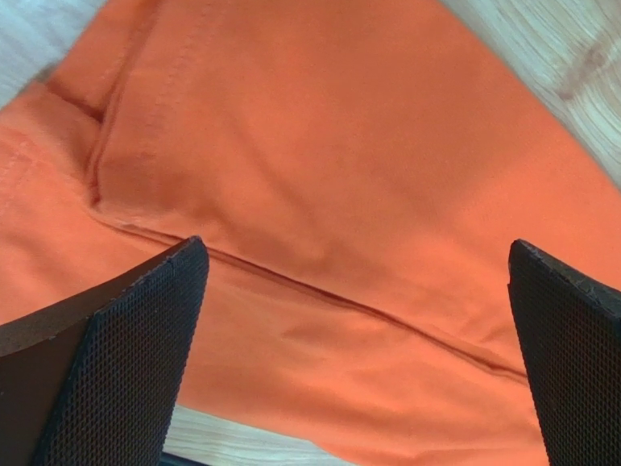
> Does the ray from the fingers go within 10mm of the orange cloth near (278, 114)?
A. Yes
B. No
B
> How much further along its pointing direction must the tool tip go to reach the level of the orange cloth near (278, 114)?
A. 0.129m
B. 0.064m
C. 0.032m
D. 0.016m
B
